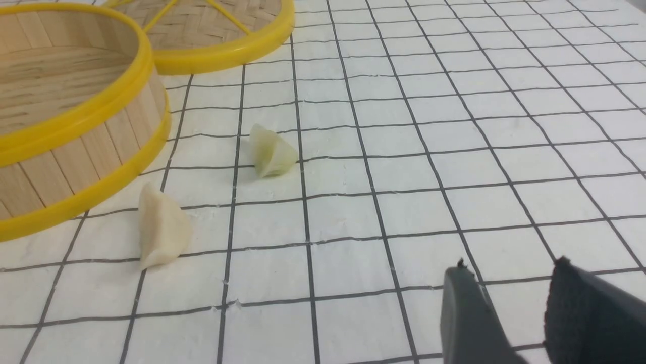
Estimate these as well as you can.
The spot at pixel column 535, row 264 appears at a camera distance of 26.7 centimetres.
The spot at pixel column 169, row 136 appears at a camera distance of 36.3 centimetres.
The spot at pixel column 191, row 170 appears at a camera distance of 33.3 centimetres.
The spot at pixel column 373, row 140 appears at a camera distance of 35.7 centimetres.
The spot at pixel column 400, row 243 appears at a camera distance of 28.0 centimetres.
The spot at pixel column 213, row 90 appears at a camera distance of 41.2 centimetres.
